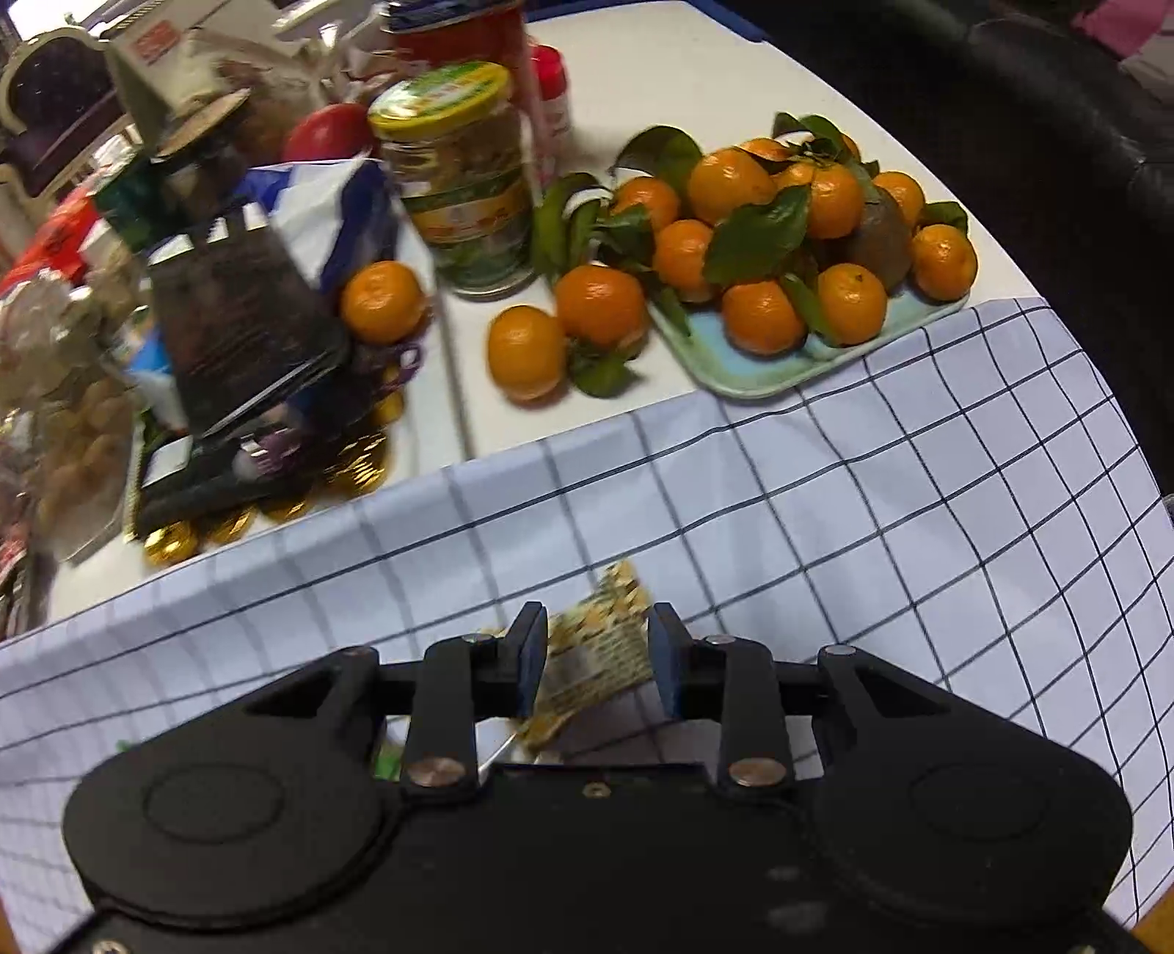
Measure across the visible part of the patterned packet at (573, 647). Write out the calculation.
Real size ≈ 3.7 cm
Opposite edges: (553, 615), (607, 700)
Size in pixels = √((607 - 553)² + (700 - 615)²) = 101 px
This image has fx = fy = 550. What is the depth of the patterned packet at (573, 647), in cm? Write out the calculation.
Depth = focal length × real size / size in pixels = 550 × 3.7 / 101 = 20.1 cm
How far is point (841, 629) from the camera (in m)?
0.202
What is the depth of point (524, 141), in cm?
22.3
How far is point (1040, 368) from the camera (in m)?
0.237
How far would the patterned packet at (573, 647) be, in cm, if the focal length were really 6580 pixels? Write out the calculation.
Depth = focal length × real size / size in pixels = 6580 × 3.7 / 101 = 241.0 cm
